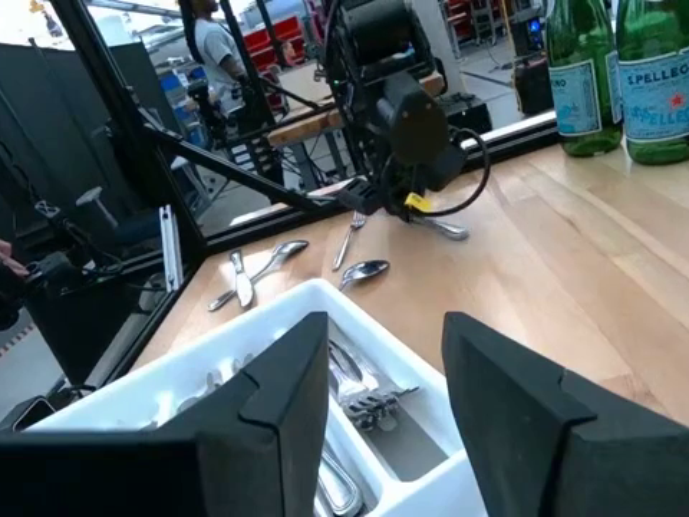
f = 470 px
How do I reposition the tool tip sideways and up or down so it's aimed at the white plastic divided tray near 406,464? In cm, please. Use signs: + is right and up.
[+2.7, -16.6]
Would the gripper still be short of the shiny spoon near 365,270 after advancing 60 cm in the direction it points?
No
How much reach is still needed along the approach axis to get level with the white plastic divided tray near 406,464? In cm, please.
13.0
